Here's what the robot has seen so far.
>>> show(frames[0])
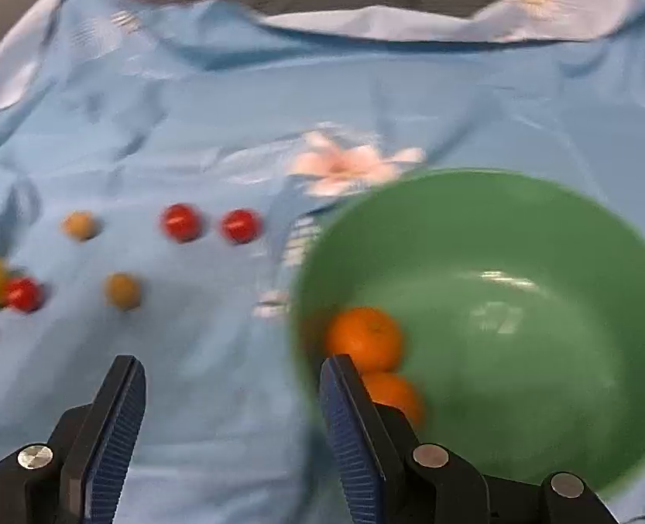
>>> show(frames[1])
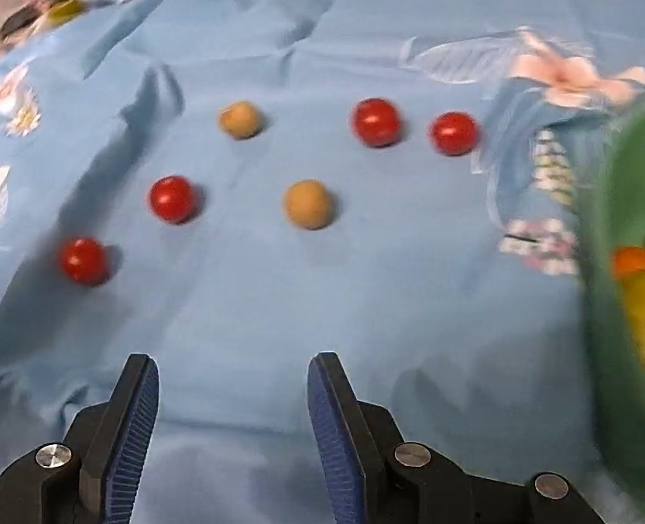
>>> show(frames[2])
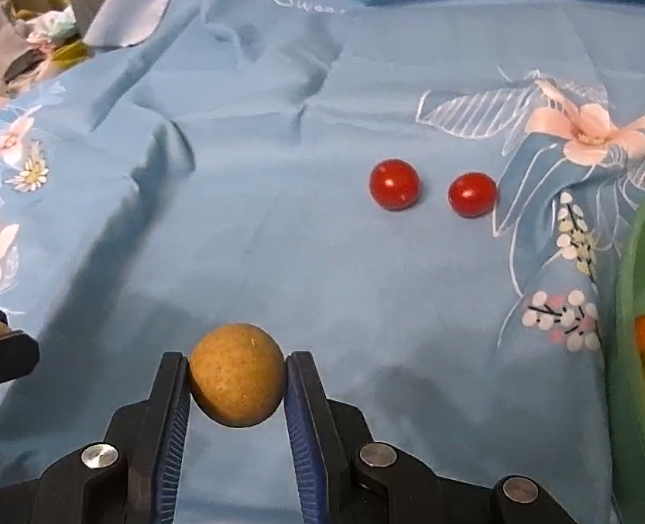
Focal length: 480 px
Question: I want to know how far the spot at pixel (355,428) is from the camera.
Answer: The distance from the camera to the spot at pixel (355,428) is 9.2 cm.

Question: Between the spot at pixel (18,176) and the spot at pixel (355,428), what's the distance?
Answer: The real-world distance between the spot at pixel (18,176) and the spot at pixel (355,428) is approximately 45.3 cm.

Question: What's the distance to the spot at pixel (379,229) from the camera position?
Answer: The scene depth at the spot at pixel (379,229) is 28.1 cm.

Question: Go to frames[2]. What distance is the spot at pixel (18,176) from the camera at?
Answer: The camera is separated from the spot at pixel (18,176) by 40.2 cm.

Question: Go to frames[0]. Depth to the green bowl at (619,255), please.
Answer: Looking through the camera, the green bowl at (619,255) is about 23.7 cm away.

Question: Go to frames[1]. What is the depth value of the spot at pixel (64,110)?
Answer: The spot at pixel (64,110) has a depth from the camera of 35.5 cm.

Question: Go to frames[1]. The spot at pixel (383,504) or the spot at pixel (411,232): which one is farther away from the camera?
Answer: Comparing the spot at pixel (383,504) with the spot at pixel (411,232), the object at greater depth is the spot at pixel (411,232).

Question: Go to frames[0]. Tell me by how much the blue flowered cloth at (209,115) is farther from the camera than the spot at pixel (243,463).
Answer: From the viewpoint, the blue flowered cloth at (209,115) is farther than the spot at pixel (243,463) by approximately 28.5 cm.

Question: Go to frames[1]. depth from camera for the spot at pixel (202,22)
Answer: The distance between the lens and the spot at pixel (202,22) is 43.7 cm.

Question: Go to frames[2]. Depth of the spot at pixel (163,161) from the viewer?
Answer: The camera is separated from the spot at pixel (163,161) by 33.3 cm.

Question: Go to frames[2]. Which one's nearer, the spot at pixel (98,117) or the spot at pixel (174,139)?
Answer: Weighing the spot at pixel (98,117) against the spot at pixel (174,139) for camera distance, the nearer is the spot at pixel (174,139).

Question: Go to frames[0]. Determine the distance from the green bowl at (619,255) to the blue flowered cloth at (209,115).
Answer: Measured in 3D, the distance from the green bowl at (619,255) to the blue flowered cloth at (209,115) is 42.1 cm.

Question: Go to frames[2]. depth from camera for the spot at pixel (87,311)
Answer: From the lens, the spot at pixel (87,311) is about 25.9 cm away.

